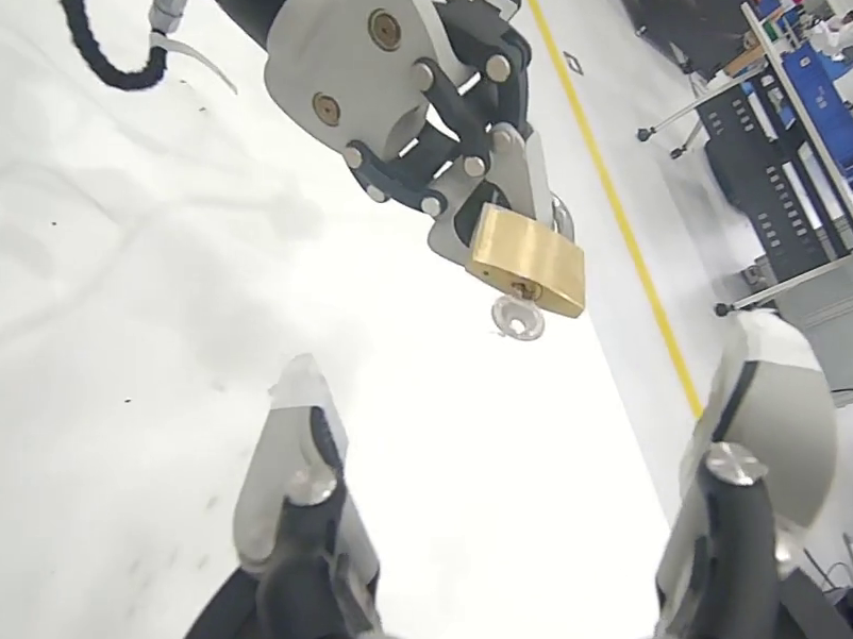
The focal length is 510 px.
To grasp the padlock, the gripper must open about 3.1 cm.
The overall length of the padlock works out to 4.7 cm.
The depth of the padlock is 19.2 cm.
